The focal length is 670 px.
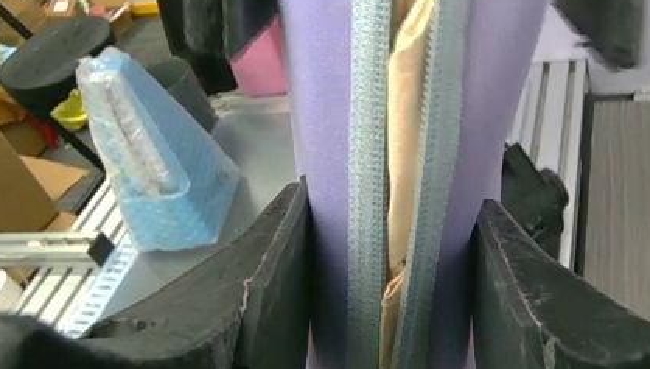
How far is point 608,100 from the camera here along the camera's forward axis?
0.689m

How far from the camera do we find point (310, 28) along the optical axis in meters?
0.103

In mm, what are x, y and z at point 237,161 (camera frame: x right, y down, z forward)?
(-104, -29, 836)

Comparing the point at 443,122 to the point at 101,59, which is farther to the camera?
the point at 101,59

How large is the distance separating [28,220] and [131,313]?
46.44 inches

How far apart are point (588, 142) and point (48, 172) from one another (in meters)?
1.035

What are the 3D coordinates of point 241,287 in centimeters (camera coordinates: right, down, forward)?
(-1.1, 1.4, 9.4)

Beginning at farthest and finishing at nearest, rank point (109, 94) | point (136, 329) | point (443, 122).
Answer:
point (109, 94) > point (443, 122) > point (136, 329)

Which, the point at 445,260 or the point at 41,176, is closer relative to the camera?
the point at 445,260

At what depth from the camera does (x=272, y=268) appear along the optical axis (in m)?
0.100

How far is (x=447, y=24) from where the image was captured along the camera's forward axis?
0.093 metres

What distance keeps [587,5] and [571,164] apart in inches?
21.29

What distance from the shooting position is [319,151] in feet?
0.371

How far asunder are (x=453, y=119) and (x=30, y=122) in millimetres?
2693

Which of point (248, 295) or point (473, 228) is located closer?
point (248, 295)

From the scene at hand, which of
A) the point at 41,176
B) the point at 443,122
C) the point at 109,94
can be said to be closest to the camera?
the point at 443,122

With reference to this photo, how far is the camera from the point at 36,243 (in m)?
0.821

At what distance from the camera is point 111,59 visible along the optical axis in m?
0.656

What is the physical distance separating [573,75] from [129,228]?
0.512 m

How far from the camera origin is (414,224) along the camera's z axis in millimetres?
110

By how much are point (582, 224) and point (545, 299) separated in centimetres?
53.8

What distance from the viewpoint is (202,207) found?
72.9cm

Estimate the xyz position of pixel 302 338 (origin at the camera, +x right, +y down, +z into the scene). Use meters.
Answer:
(-0.003, 0.027, 0.122)
